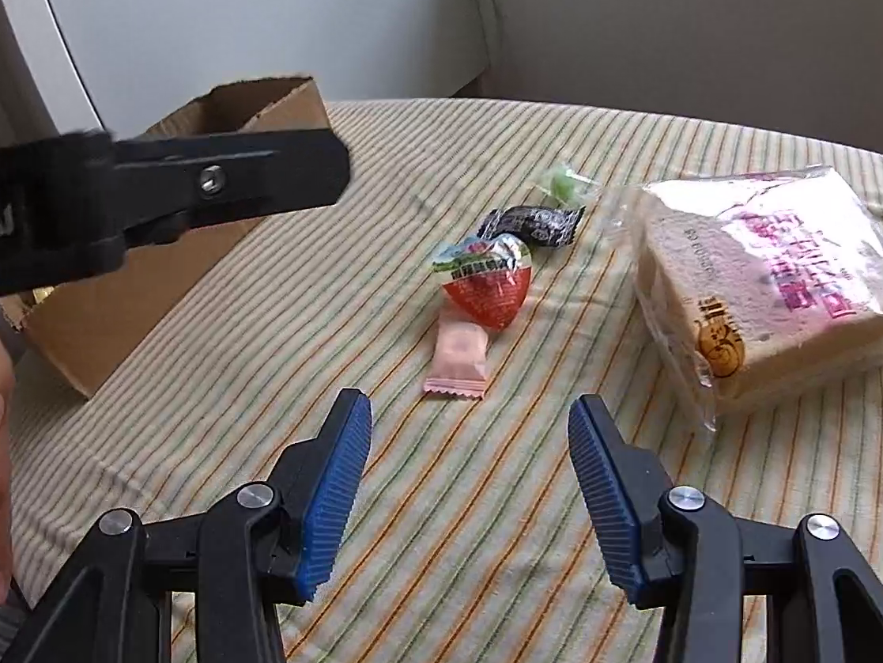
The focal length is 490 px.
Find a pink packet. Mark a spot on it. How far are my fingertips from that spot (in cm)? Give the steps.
Where the fingertips would meet: pixel (468, 413), depth ≈ 12.9 cm
Pink packet: pixel (460, 370), depth ≈ 17.9 cm
Forward = object depth - fingertip depth = 17.9 - 12.9 = 5.0 cm
Right of the fingertips ≈ -0.3 cm
Down from the fingertips ≈ -0.3 cm
Straight-line distance = √(forward² + right² + down²) = √(5.0² + (-0.3)² + (-0.3)²) = 5.0 cm
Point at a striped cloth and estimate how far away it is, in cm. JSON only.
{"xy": [469, 659], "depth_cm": 10.3}
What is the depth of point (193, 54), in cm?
36.9
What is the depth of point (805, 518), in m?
0.064
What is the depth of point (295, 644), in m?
0.111
